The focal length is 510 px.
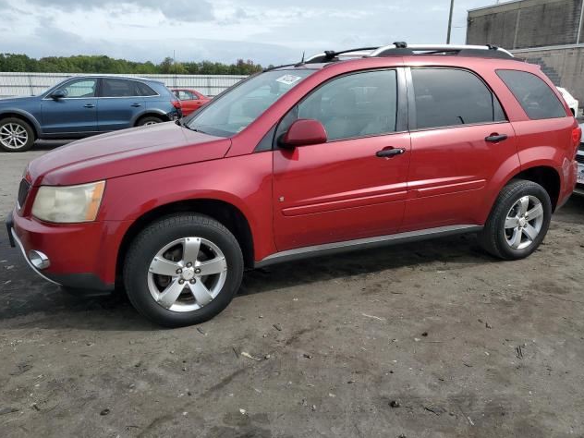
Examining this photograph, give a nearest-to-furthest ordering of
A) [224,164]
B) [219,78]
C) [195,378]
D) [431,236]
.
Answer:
[195,378]
[224,164]
[431,236]
[219,78]

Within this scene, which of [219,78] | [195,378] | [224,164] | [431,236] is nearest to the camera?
[195,378]

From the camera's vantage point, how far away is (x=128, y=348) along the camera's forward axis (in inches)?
119

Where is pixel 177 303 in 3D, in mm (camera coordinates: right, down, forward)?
(-738, 547, 3278)

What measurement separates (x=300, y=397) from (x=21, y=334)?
1.84 meters

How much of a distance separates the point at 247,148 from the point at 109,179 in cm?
87

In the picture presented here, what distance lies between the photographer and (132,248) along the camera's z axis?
3047 mm

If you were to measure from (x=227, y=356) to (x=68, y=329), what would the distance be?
1105mm

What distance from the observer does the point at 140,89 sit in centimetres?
1140

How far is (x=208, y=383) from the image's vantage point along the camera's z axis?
268 centimetres

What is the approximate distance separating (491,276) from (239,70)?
73817mm

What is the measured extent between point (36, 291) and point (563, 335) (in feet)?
12.1

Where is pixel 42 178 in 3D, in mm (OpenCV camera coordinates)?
(-1515, -245, 3084)

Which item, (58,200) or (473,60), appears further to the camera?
(473,60)

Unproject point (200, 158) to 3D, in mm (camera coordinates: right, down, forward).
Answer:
(-569, -379, 3173)

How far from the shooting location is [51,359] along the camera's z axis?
2891 millimetres

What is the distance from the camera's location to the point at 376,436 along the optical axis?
2.29 metres

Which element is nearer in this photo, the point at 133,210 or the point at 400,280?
the point at 133,210

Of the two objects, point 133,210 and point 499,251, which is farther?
point 499,251

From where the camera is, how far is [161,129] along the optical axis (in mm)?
3980

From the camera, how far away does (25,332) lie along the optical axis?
3.20 meters

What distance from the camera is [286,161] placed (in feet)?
11.0

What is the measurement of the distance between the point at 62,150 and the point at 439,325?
114 inches
